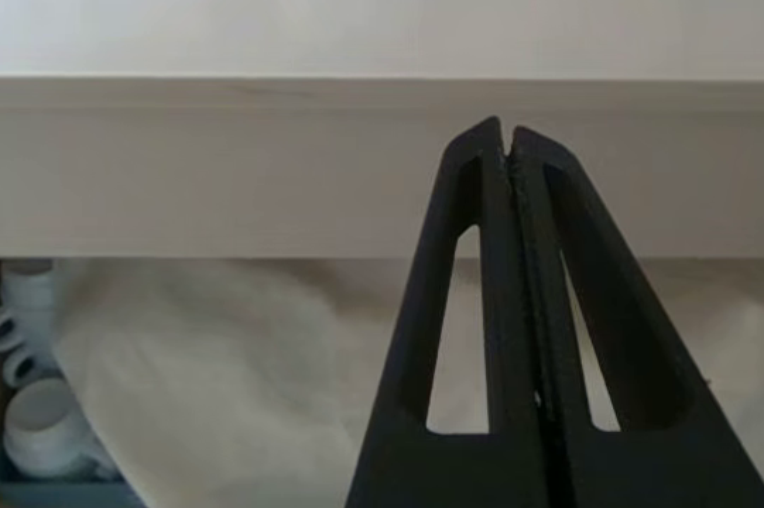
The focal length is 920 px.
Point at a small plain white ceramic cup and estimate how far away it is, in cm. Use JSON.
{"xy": [52, 446], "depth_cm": 69.2}
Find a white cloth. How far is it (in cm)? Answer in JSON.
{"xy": [216, 350], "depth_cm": 64.8}
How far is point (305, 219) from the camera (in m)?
0.384
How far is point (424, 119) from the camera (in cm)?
34.6
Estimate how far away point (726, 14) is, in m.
0.369
